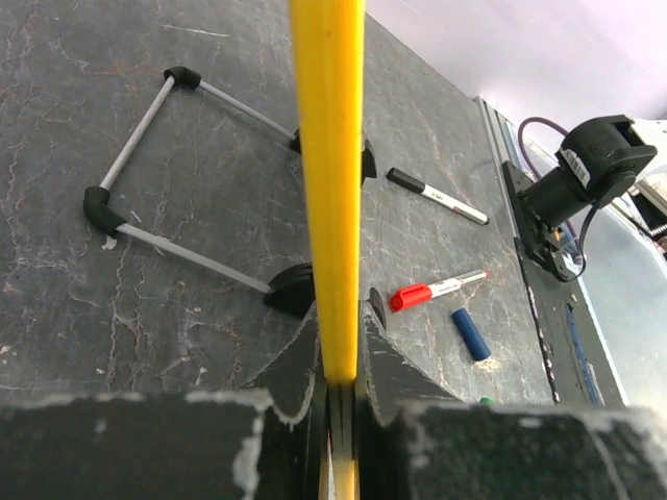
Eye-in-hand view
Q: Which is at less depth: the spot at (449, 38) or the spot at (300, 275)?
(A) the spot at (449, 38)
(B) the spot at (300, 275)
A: (B)
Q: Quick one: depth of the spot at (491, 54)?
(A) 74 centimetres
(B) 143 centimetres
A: (A)
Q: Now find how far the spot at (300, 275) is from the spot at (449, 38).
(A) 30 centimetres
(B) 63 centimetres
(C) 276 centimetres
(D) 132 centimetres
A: (B)
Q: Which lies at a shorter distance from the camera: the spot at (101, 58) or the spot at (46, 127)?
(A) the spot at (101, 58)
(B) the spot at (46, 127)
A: (B)
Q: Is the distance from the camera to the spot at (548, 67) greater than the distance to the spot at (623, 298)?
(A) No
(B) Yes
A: (B)
